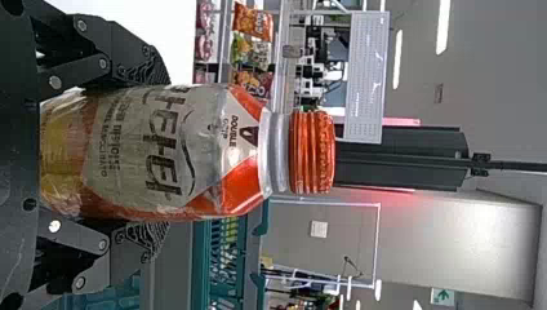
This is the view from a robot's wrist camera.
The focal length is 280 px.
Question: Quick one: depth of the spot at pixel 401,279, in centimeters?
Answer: ~214.3 cm.

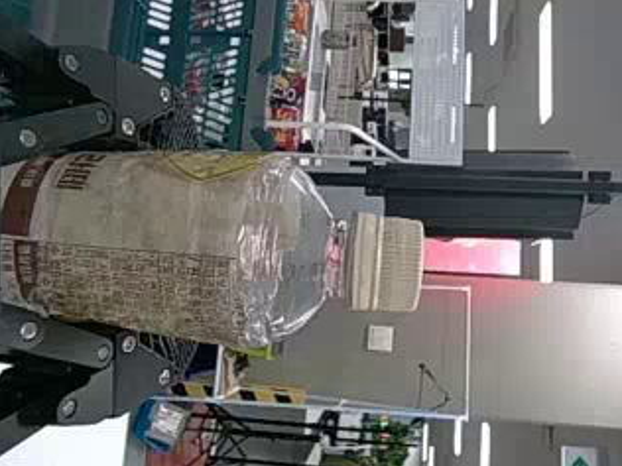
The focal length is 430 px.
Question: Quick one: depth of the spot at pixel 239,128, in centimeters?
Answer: ~56.3 cm.

